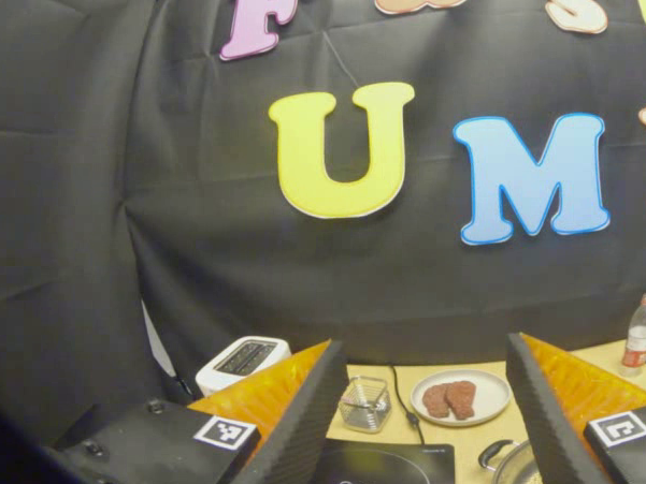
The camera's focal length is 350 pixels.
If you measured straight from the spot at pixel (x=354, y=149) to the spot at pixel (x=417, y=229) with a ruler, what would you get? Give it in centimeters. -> Approximately 26.9 centimeters
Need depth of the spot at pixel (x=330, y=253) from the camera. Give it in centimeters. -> Approximately 84.5 centimeters
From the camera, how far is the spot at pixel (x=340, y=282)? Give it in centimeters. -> Approximately 85.0 centimeters
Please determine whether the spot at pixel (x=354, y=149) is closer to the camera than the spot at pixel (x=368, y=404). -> Nope
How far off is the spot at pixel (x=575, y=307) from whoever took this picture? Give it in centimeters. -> Approximately 68.0 centimeters
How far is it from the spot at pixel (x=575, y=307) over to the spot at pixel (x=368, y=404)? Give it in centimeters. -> Approximately 57.0 centimeters
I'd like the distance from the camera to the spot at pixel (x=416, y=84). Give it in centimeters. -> Approximately 73.5 centimeters
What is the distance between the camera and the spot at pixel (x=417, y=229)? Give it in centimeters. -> Approximately 77.7 centimeters
